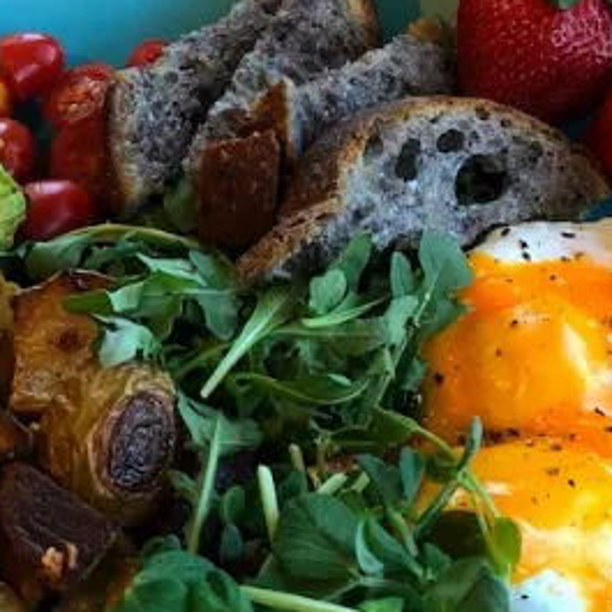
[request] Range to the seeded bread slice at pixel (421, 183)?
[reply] Around 56.8 cm.
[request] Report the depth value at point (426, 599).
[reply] Around 47.9 cm.
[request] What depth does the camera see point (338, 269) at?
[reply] Around 54.0 cm.
